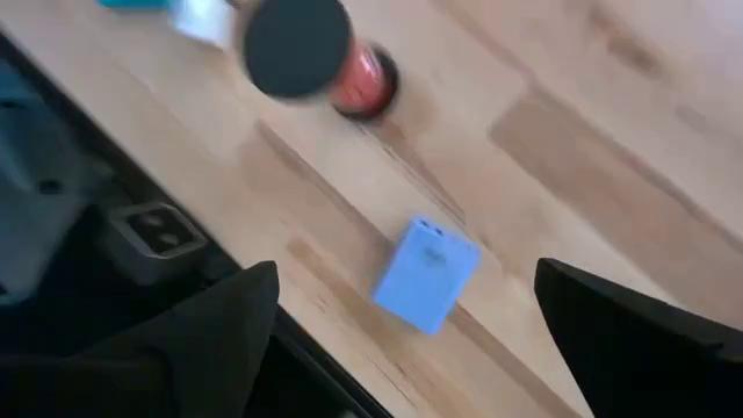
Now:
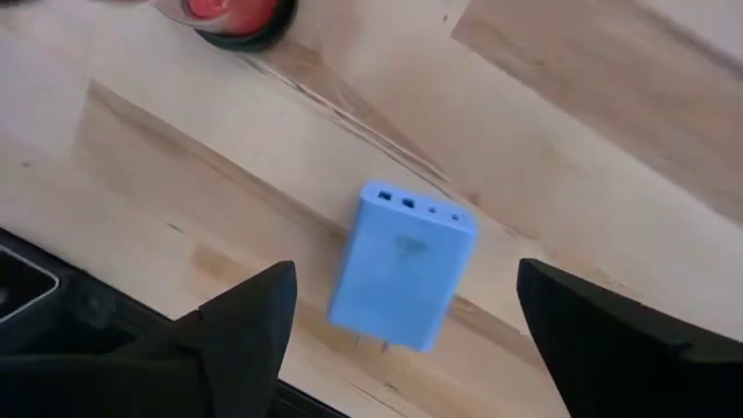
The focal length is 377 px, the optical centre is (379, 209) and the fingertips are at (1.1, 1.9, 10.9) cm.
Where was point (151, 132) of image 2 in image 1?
[288, 160]
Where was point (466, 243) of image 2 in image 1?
[470, 265]
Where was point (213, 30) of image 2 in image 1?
[344, 108]
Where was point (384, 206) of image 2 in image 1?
[424, 229]
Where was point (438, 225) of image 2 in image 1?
[455, 249]
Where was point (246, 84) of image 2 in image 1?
[355, 141]
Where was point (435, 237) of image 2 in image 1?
[452, 257]
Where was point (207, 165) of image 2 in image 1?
[316, 186]
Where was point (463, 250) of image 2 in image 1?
[467, 270]
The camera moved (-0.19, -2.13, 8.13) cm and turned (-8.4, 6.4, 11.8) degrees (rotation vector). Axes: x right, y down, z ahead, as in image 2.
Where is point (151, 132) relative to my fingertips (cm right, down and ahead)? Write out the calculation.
In image 1: (288, 160)
Lens distortion: small
Without the rotation = (288, 160) rotated by (8.4, -6.4, -11.8) degrees = (224, 126)
Disparity in x = 224 − 151 = 73 px
Pixels from centre = 224 − 379 = -155 px
Depth = (focal length × move right − pixels from centre × move ahead) / disparity = (377 × (-0.19) − (-155) × 8.13) / 73 = (-71.63 − (-1260.15)) / 73 = 1188.52 / 73 = 16.3 cm
Right of the camera ≈ -10.0 cm
Down from the camera ≈ -3.4 cm
Offset = (right, down, depth) − fingertips = (-10.0, -3.4, 16.3) − (1.1, 1.9, 10.9) = (-11.1, -5.3, 5.4) cm
Between the fingers? no
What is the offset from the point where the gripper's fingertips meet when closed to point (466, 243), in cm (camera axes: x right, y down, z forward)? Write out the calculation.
In image 1: (470, 265)
Lens distortion: small
Without the rotation = (470, 265) rotated by (8.4, -6.4, -11.8) degrees = (430, 194)
Disparity in y = 194 − 243 = -49 px
Pixels from centre = 194 − 209 = -15 px
Depth = (focal length × move down − pixels from centre × move ahead) / disparity = (377 × (-2.13) − (-15) × 8.13) / (-49) = (-803.01 − (-121.95)) / (-49) = -681.06 / (-49) = 13.9 cm
Right of the camera = (x − centre x) × depth / focal length = (466 − 379) × 13.9 / 377 = 3.2 cm
Down from the camera = (y − centre y) × depth / focal length = (243 − 209) × 13.9 / 377 = 1.3 cm
Offset = (right, down, depth) − fingertips = (3.2, 1.3, 13.9) − (1.1, 1.9, 10.9) = (2.1, -0.6, 3.0) cm
Between the fingers? no
